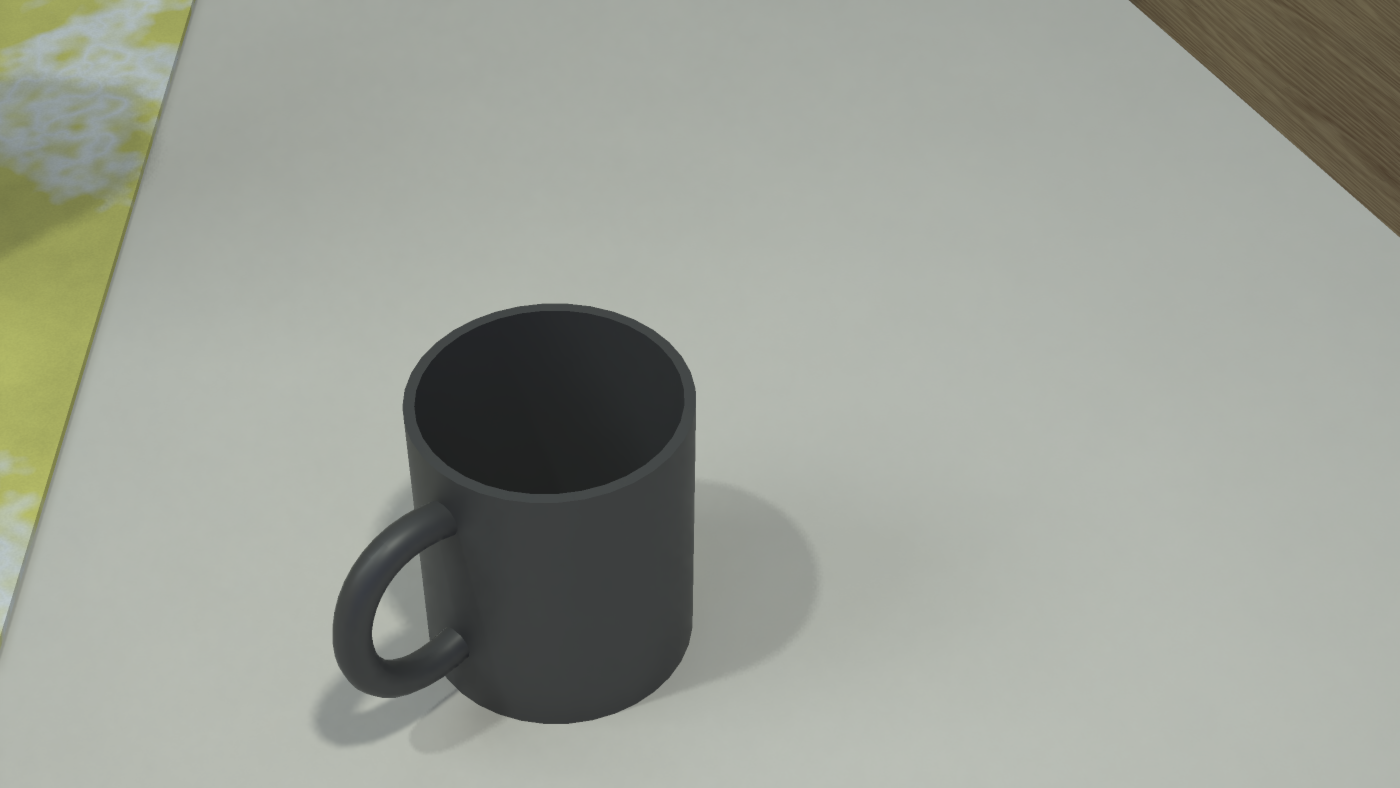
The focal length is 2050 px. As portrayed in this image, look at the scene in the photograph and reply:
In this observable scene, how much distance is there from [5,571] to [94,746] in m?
0.07

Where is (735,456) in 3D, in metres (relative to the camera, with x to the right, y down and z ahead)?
(0.011, 0.019, 0.632)

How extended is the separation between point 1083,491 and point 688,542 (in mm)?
142

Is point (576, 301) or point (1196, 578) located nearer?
point (1196, 578)

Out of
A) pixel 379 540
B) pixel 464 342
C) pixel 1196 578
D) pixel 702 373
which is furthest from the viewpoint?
pixel 702 373

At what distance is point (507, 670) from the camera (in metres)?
0.54

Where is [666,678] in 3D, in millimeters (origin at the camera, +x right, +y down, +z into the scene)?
(-9, 79, 566)

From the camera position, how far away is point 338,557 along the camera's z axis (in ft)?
1.97

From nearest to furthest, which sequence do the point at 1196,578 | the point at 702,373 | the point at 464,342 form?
the point at 464,342
the point at 1196,578
the point at 702,373

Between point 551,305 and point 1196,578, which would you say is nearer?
point 551,305

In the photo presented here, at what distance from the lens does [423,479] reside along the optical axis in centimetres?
51.5

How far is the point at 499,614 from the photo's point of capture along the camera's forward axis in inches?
20.80

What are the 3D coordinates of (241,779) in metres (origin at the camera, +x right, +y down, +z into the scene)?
(-0.121, 0.102, 0.541)

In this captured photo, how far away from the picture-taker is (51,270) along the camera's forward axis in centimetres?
68.9

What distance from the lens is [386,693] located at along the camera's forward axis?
20.76 inches

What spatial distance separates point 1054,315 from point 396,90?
26.5cm

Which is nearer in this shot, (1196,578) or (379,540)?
(379,540)

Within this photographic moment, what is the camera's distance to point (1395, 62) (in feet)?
7.26

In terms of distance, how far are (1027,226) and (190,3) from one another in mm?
343

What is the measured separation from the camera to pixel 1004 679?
569 millimetres

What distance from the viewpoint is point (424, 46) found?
79.7cm

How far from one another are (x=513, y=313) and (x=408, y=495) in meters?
0.10

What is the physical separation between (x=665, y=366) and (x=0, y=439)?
8.84 inches
